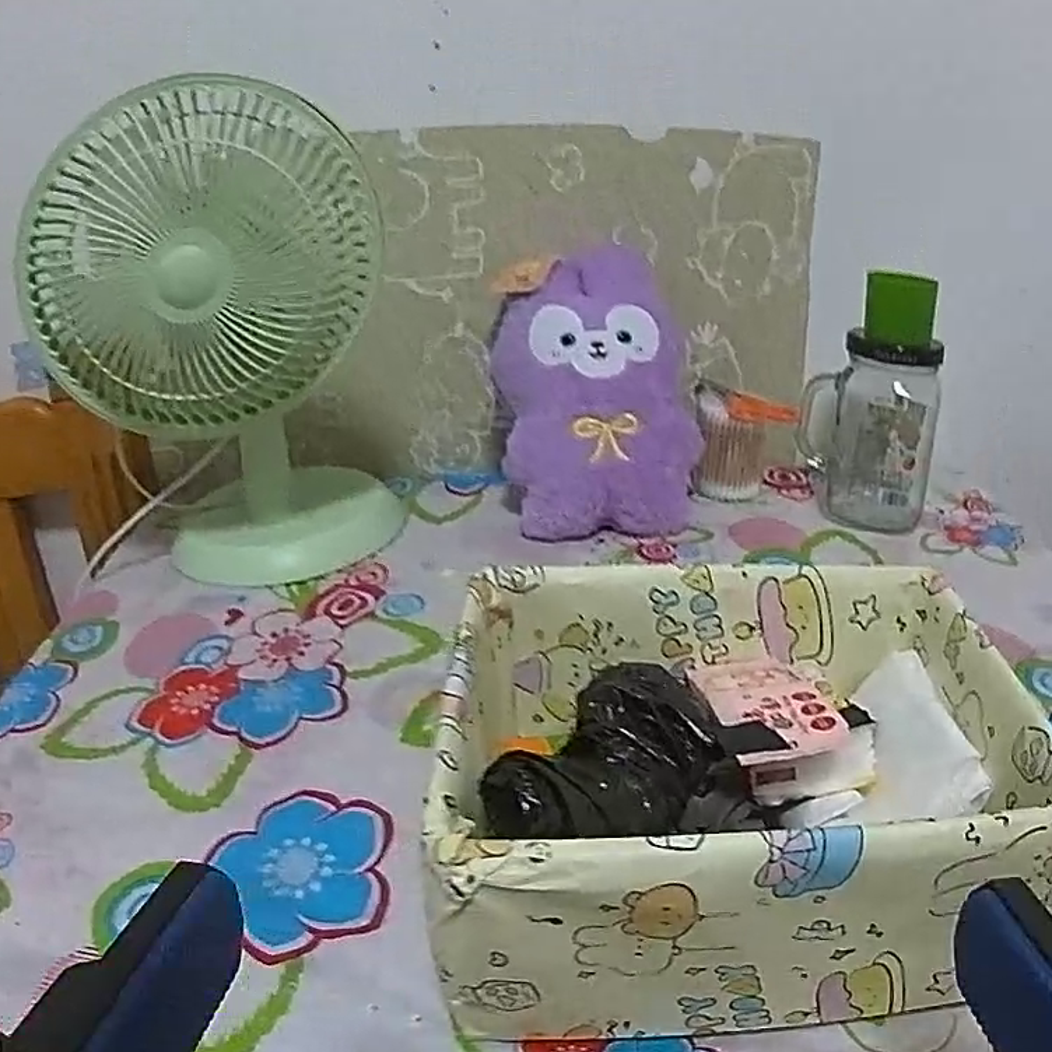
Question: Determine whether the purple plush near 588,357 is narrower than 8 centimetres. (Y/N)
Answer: N

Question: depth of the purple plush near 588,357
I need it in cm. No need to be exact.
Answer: About 58 centimetres from the camera.

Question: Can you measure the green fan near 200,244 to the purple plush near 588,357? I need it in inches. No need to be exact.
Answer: 11 inches

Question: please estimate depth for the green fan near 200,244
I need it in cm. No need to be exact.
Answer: I'd estimate 39 centimetres.

